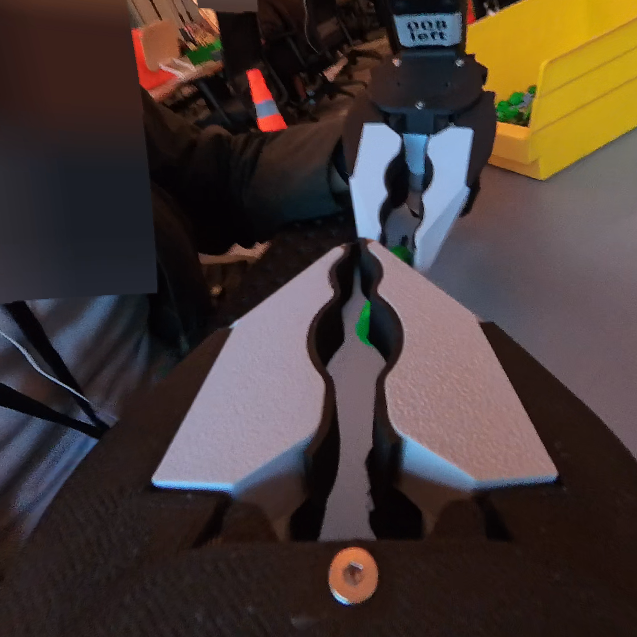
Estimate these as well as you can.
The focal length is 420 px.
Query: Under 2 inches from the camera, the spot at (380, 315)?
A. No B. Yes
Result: A
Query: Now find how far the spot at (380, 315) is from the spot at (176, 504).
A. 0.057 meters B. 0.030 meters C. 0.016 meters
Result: A
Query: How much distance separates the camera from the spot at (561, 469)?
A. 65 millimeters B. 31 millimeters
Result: A
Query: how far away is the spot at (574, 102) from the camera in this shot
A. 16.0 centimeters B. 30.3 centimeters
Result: B
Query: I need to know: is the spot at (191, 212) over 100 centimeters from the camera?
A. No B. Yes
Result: A
